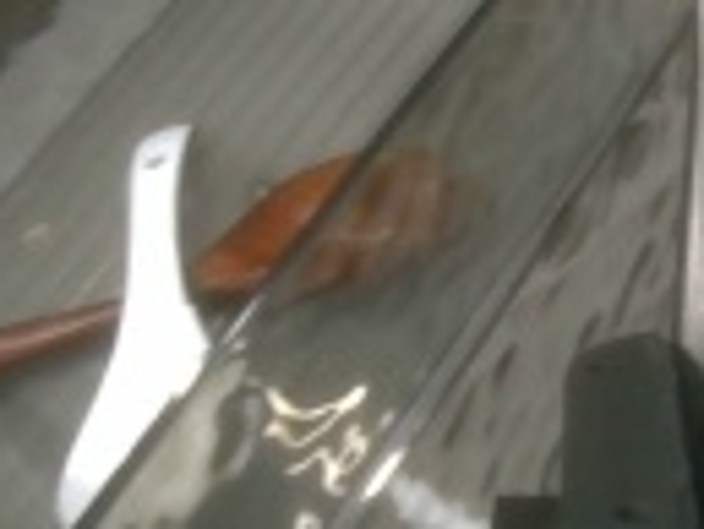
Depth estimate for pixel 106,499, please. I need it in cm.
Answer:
21.4 centimeters
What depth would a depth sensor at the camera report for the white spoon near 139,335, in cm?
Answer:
30.8 centimeters
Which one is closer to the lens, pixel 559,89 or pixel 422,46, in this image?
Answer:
pixel 559,89
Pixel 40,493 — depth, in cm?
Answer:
31.0 centimeters
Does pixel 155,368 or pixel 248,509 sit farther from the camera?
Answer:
pixel 155,368
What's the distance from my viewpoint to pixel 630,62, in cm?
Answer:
31.3 centimeters
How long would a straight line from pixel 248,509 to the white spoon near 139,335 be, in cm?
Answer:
7.5 centimeters
